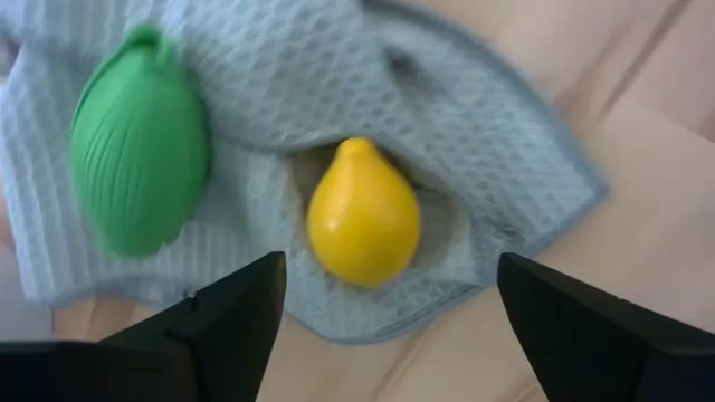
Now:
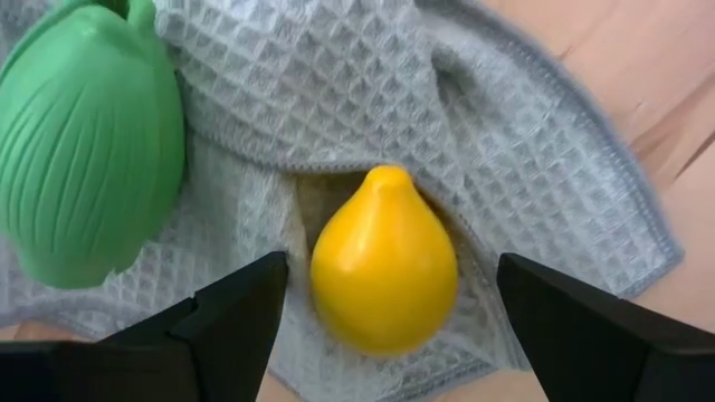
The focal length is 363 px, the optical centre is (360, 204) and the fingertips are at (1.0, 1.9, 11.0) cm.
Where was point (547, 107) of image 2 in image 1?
[482, 79]
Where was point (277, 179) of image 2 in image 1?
[276, 159]
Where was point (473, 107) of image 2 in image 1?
[423, 86]
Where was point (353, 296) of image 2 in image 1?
[341, 245]
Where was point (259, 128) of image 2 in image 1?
[258, 122]
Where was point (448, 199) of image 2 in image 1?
[416, 161]
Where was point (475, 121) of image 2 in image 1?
[428, 97]
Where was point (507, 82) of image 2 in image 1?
[446, 63]
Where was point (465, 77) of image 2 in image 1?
[413, 64]
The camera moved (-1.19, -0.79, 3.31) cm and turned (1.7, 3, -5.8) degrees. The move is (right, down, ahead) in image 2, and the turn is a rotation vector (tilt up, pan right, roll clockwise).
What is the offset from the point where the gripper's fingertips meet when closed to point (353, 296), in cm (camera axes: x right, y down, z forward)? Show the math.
Same point in image 1: (341, 245)
Lens distortion: small
With the camera's turn undone = (341, 245) rotated by (-1.7, -3, 5.8) degrees = (317, 253)
Parallax in y = 253 - 296 = -43 px
Pixels from centre = 253 - 204 = 49 px
Depth = (focal length * move down - pixels from centre * move ahead) / parallax = (363 * (-0.79) - 49 * 3.31) / (-43) = (-286.77 - 162.19) / (-43) = -448.96 / (-43) = 10.4 cm
Right of the camera = (x - centre x) * depth / focal length = (353 - 360) * 10.4 / 363 = -0.2 cm
Down from the camera = (y - centre y) * depth / focal length = (296 - 204) * 10.4 / 363 = 2.6 cm
Offset = (right, down, depth) - fingertips = (-0.2, 2.6, 10.4) - (1.0, 1.9, 11.0) = (-1.2, 0.7, -0.6) cm
Between the fingers? yes
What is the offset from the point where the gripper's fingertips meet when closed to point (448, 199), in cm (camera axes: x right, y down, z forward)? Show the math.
Same point in image 1: (416, 161)
Lens distortion: small
With the camera's turn undone = (416, 161) rotated by (-1.7, -3, 5.8) degrees = (400, 177)
Parallax in x = 400 - 448 = -48 px
Pixels from centre = 400 - 360 = 40 px
Depth = (focal length * move right - pixels from centre * move ahead) / parallax = (363 * (-1.19) - 40 * 3.31) / (-48) = (-431.97 - 132.4) / (-48) = -564.37 / (-48) = 11.8 cm
Right of the camera = (x - centre x) * depth / focal length = (448 - 360) * 11.8 / 363 = 2.9 cm
Down from the camera = (y - centre y) * depth / focal length = (199 - 204) * 11.8 / 363 = -0.2 cm
Offset = (right, down, depth) - fingertips = (2.9, -0.2, 11.8) - (1.0, 1.9, 11.0) = (1.9, -2.1, 0.8) cm
Between the fingers? no
